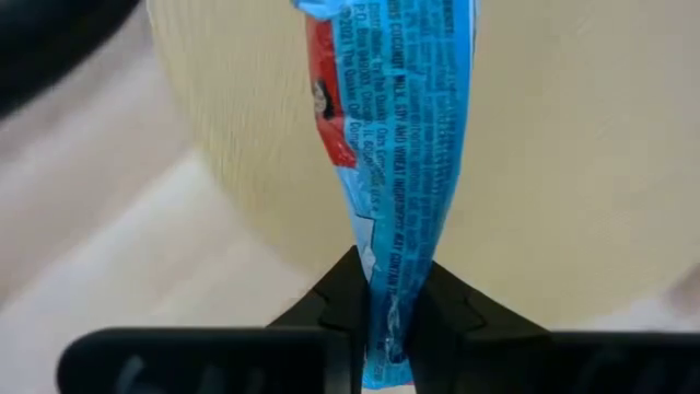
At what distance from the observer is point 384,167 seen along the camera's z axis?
0.07 meters

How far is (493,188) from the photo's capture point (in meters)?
0.19

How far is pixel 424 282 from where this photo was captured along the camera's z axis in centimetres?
7.8

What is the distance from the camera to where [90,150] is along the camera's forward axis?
15.7 centimetres

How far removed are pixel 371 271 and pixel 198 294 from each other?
0.420ft

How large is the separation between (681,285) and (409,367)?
227mm

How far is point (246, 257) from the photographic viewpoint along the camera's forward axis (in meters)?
0.17

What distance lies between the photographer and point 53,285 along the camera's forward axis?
0.532ft

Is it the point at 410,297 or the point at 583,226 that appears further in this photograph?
the point at 583,226

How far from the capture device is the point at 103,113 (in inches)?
6.13

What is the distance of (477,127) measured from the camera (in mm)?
181

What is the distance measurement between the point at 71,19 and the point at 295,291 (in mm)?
156

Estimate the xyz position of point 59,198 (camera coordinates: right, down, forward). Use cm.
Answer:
(-13.2, -0.1, 15.8)

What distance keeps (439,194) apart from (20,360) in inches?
8.30

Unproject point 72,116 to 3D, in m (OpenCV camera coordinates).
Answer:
(-0.123, -0.037, 0.154)

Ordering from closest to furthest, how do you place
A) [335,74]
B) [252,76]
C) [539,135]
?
[335,74] → [252,76] → [539,135]

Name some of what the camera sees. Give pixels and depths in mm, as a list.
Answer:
- blue bar (400,164): 68 mm
- mat (568,164): 192 mm
